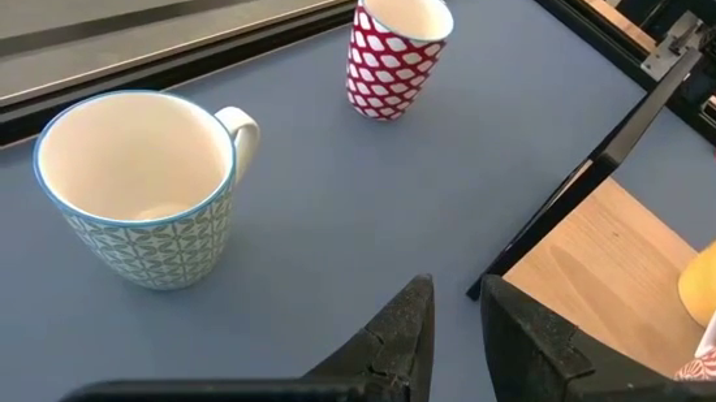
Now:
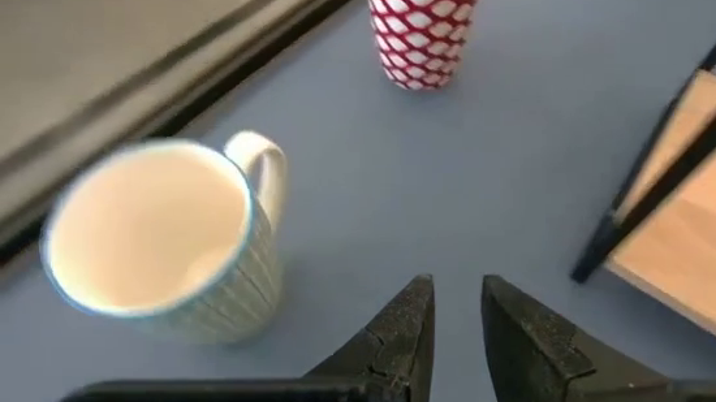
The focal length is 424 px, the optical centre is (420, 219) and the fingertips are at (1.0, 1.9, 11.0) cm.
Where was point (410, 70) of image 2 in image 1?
[371, 99]
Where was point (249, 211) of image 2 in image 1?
[234, 165]
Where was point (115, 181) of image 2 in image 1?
[108, 109]
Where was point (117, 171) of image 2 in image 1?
[112, 101]
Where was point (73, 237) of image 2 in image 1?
[62, 143]
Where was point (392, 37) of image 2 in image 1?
[364, 68]
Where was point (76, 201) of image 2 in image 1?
[72, 115]
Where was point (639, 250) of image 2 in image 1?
[521, 276]
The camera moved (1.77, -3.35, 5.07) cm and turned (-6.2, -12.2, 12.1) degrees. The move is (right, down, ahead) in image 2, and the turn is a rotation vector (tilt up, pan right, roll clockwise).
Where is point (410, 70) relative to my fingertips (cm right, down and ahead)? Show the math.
In image 1: (371, 99)
Lens distortion: small
Corrected for the turn = (371, 99) rotated by (6.2, 12.2, -12.1) degrees = (431, 53)
Shift in x = 431 − 410 = 21 px
Pixels from centre = 431 − 420 = 11 px
Depth = (focal length × move right − pixels from centre × move ahead) / shift = (424 × 1.77 − 11 × 5.07) / 21 = (750.48 − 55.77) / 21 = 694.71 / 21 = 33.1 cm
Right of the camera = (x − centre x) × depth / focal length = (410 − 420) × 33.1 / 424 = -0.8 cm
Down from the camera = (y − centre y) × depth / focal length = (70 − 219) × 33.1 / 424 = -11.6 cm
Offset = (right, down, depth) − fingertips = (-0.8, -11.6, 33.1) − (1.0, 1.9, 11.0) = (-1.8, -13.5, 22.1) cm
Between the fingers? no
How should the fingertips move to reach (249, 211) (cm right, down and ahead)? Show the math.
In image 1: (234, 165)
Lens distortion: small
Corrected for the turn = (234, 165) rotated by (6.2, 12.2, -12.1) degrees = (320, 152)
Shift in x = 320 − 249 = 71 px
Pixels from centre = 320 − 420 = -100 px
Depth = (focal length × move right − pixels from centre × move ahead) / shift = (424 × 1.77 − (-100) × 5.07) / 71 = (750.48 − (-507)) / 71 = 1257.48 / 71 = 17.7 cm
Right of the camera = (x − centre x) × depth / focal length = (249 − 420) × 17.7 / 424 = -7.1 cm
Down from the camera = (y − centre y) × depth / focal length = (211 − 219) × 17.7 / 424 = -0.3 cm
Offset = (right, down, depth) − fingertips = (-7.1, -0.3, 17.7) − (1.0, 1.9, 11.0) = (-8.1, -2.2, 6.7) cm
Between the fingers? no
